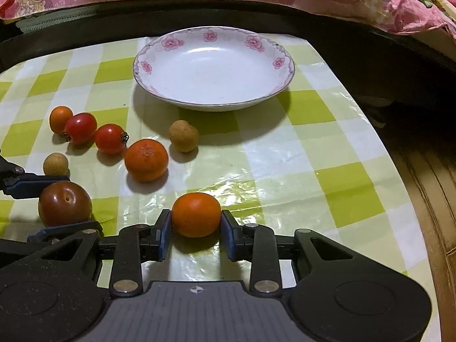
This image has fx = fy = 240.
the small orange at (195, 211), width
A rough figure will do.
3 cm.
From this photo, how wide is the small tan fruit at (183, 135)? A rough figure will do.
2 cm.
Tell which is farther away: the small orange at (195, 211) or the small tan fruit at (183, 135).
The small tan fruit.
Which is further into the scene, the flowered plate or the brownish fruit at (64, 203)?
The flowered plate.
